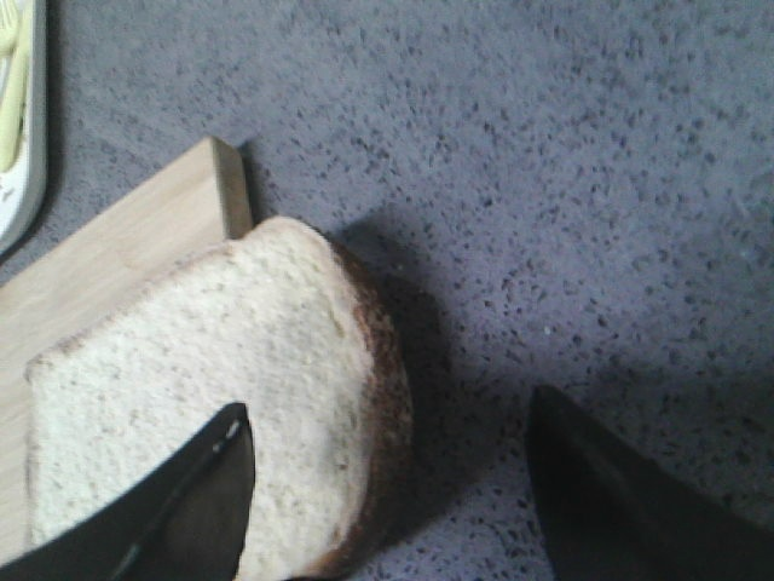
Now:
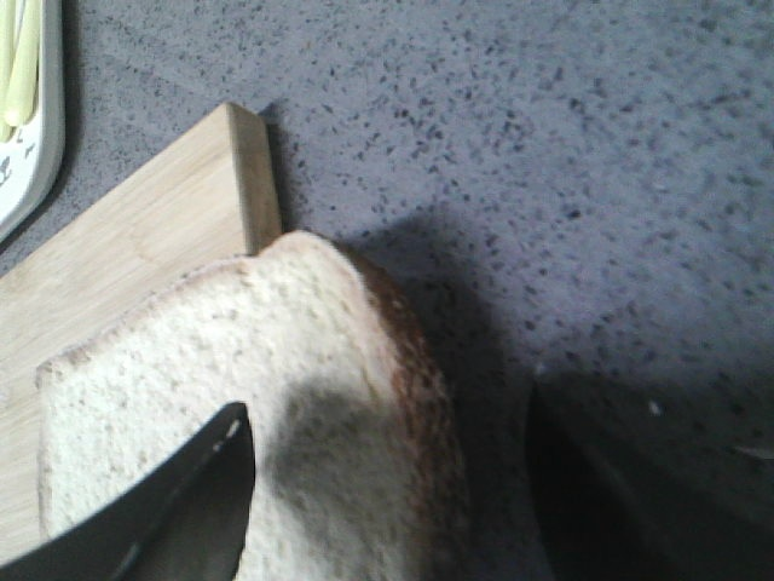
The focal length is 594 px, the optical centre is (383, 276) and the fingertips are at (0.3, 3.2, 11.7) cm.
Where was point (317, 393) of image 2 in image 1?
[292, 334]
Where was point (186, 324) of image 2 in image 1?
[178, 301]
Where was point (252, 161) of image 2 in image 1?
[230, 182]
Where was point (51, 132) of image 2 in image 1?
[35, 175]
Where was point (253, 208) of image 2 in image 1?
[232, 217]
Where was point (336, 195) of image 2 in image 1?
[302, 206]
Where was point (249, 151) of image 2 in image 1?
[229, 175]
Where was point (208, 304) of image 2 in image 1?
[198, 282]
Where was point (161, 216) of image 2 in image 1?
[147, 231]
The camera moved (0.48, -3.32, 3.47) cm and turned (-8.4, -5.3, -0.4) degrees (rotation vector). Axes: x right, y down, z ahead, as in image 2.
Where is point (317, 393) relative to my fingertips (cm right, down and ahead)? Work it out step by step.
In image 1: (292, 334)
Lens distortion: small
With the camera's turn undone = (292, 334) rotated by (8.4, 5.3, 0.4) degrees = (348, 246)
Shift in y = 246 - 393 = -147 px
Pixels from centre = 246 - 276 = -30 px
Depth = (focal length × move down - pixels from centre × move ahead) / shift = (594 × (-3.32) - (-30) × 3.47) / (-147) = (-1972.08 - (-104.1)) / (-147) = -1867.98 / (-147) = 12.7 cm
Right of the camera = (x - centre x) × depth / focal length = (317 - 383) × 12.7 / 594 = -1.4 cm
Down from the camera = (y - centre y) × depth / focal length = (393 - 276) × 12.7 / 594 = 2.5 cm
From the fingertips = (right, down, depth) - fingertips = (-1.4, 2.5, 12.7) - (0.3, 3.2, 11.7) = (-1.7, -0.7, 1.0) cm
Between the fingers? maybe
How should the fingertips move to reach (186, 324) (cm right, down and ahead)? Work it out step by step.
In image 1: (178, 301)
Lens distortion: small
With the camera's turn undone = (178, 301) rotated by (8.4, 5.3, 0.4) degrees = (237, 213)
Shift in y = 213 - 324 = -111 px
Pixels from centre = 213 - 276 = -63 px
Depth = (focal length × move down - pixels from centre × move ahead) / shift = (594 × (-3.32) - (-63) × 3.47) / (-111) = (-1972.08 - (-218.61)) / (-111) = -1753.47 / (-111) = 15.8 cm
Right of the camera = (x - centre x) × depth / focal length = (186 - 383) × 15.8 / 594 = -5.2 cm
Down from the camera = (y - centre y) × depth / focal length = (324 - 276) × 15.8 / 594 = 1.3 cm
From the fingertips = (right, down, depth) - fingertips = (-5.2, 1.3, 15.8) - (0.3, 3.2, 11.7) = (-5.5, -1.9, 4.1) cm
Between the fingers? no
